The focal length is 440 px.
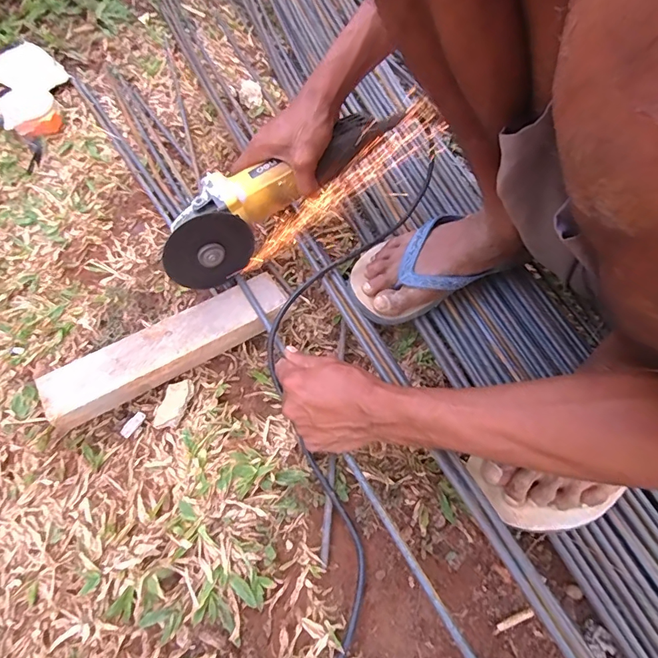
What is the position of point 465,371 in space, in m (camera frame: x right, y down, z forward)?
(0.153, 0.048, 0.492)

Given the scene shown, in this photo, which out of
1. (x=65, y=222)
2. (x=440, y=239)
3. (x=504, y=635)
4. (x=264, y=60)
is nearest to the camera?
(x=504, y=635)

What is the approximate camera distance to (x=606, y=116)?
10.4 cm

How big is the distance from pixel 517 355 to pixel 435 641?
29.4cm

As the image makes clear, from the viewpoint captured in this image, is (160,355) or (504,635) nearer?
(504,635)

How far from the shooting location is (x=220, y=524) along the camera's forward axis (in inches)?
16.73

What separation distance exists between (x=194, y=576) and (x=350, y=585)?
0.477 ft

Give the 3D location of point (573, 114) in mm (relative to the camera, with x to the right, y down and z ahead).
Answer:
(63, -56, 114)

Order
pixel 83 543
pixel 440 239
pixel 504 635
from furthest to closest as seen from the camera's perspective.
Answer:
pixel 440 239
pixel 83 543
pixel 504 635

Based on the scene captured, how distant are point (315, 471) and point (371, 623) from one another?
140 mm

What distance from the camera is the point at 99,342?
0.54 metres

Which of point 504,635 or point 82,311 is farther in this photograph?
point 82,311

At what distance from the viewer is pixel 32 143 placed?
2.128 ft

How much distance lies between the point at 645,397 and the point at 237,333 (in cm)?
38.4

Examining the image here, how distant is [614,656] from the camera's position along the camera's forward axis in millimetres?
375

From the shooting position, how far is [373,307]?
50.5cm

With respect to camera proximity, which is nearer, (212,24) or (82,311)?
(82,311)

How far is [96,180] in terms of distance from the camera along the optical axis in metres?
0.65

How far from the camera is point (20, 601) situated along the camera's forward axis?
41.9 cm

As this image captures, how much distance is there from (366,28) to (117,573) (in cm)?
57.9

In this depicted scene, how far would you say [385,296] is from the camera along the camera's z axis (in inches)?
19.90

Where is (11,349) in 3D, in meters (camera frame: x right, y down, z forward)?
(-0.383, 0.025, 0.531)
